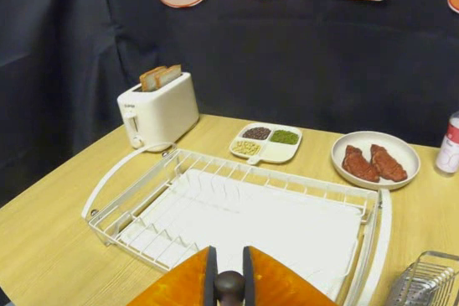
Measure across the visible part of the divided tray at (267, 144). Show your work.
Real size ≈ 15.5 cm
Edge pixels: (230, 143), (300, 143)
Size in pixels = 300 - 230 = 70 px
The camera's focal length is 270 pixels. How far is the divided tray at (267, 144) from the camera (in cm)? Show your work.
Depth = focal length × real size / size in pixels = 270 × 15.5 / 70 = 59.8 cm
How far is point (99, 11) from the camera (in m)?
0.83
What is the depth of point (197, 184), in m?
0.49
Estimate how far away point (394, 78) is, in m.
0.56
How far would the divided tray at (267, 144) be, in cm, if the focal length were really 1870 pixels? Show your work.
Depth = focal length × real size / size in pixels = 1870 × 15.5 / 70 = 414.1 cm
